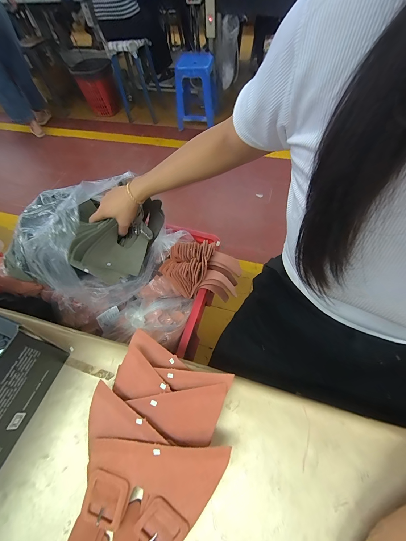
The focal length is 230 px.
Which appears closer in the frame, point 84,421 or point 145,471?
point 145,471

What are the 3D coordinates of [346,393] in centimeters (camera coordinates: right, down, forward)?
(26.7, 22.9, 43.3)

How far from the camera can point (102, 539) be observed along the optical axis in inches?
10.02

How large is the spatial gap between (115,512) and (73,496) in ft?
0.205

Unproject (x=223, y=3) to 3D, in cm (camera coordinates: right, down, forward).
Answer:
(13.7, -178.4, 155.8)

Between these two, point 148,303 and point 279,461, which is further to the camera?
point 148,303

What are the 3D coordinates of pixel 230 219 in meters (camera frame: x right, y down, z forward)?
(0.188, -0.357, 1.625)

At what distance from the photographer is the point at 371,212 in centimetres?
18.3

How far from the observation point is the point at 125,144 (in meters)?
2.023

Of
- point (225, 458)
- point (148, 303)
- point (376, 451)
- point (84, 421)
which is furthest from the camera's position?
point (148, 303)

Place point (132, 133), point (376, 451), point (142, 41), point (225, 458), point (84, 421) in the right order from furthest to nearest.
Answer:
1. point (132, 133)
2. point (142, 41)
3. point (84, 421)
4. point (376, 451)
5. point (225, 458)

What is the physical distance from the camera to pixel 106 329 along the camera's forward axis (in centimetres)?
60.7

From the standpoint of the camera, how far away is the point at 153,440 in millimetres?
263

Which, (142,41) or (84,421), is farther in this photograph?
(142,41)

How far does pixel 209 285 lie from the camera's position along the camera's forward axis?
0.598 metres

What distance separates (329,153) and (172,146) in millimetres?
2045

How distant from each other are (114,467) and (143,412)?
0.061m

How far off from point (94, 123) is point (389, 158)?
103.29 inches

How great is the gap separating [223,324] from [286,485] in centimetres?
87.6

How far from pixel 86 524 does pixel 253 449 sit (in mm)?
205

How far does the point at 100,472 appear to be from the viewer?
0.265 meters

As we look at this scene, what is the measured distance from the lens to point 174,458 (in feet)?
0.829

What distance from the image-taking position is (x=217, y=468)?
24.7cm
